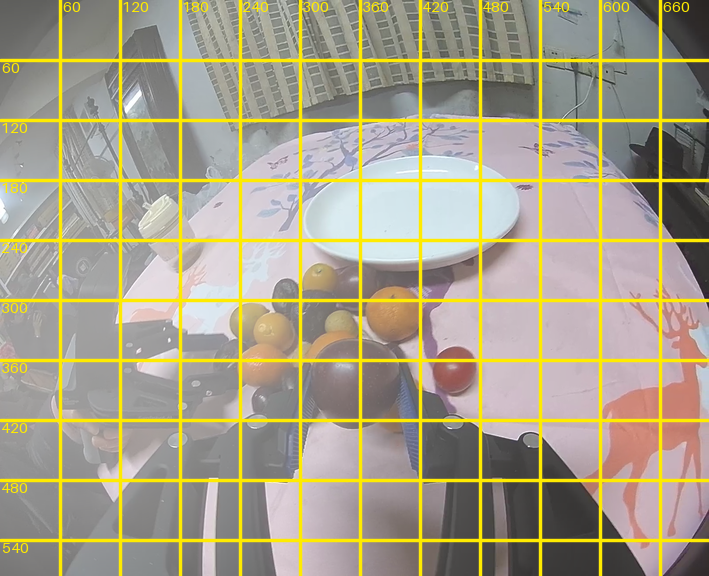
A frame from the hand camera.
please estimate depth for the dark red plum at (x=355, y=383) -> 0.100 m.
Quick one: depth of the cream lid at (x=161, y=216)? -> 0.338 m.
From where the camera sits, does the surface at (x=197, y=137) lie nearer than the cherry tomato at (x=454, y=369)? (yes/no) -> No.
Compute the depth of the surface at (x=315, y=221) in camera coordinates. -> 0.324 m.
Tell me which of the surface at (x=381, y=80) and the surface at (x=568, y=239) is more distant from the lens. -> The surface at (x=381, y=80).
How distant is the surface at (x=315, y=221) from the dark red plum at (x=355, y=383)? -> 0.264 m.
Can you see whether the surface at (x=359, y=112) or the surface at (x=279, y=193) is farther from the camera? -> The surface at (x=359, y=112).
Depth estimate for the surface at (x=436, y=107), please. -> 0.886 m.
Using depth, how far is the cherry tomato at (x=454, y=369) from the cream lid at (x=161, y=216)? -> 0.450 m.
